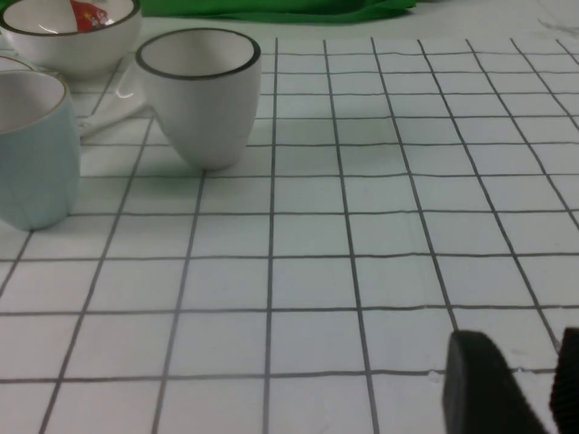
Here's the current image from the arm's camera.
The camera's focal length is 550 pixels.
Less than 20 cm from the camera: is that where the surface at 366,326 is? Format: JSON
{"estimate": false}
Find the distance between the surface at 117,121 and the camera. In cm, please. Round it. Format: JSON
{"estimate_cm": 43}
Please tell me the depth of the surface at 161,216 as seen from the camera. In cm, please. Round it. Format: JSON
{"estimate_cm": 35}
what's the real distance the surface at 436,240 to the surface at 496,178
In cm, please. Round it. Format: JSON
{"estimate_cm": 8}
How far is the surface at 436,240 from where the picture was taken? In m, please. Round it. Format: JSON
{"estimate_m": 0.33}
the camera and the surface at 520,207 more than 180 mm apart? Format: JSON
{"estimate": true}
